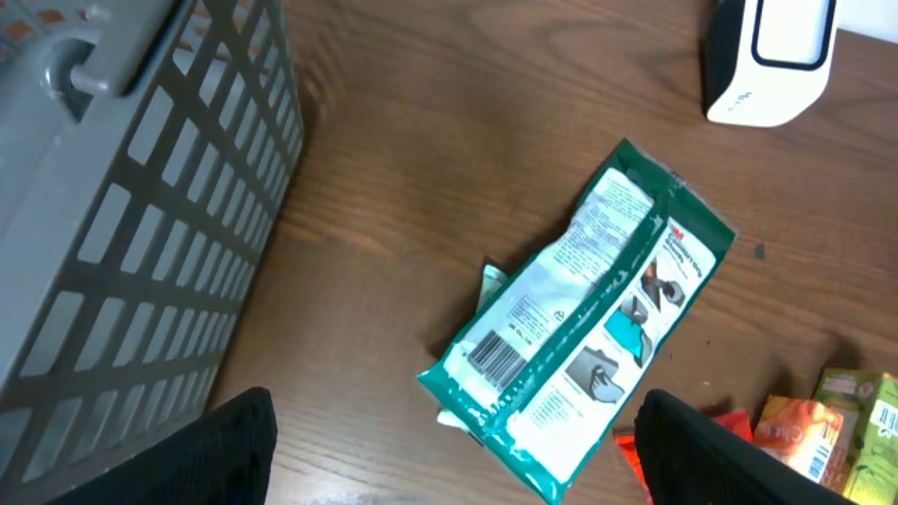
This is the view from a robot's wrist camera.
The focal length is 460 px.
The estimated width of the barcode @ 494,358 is 36 mm.
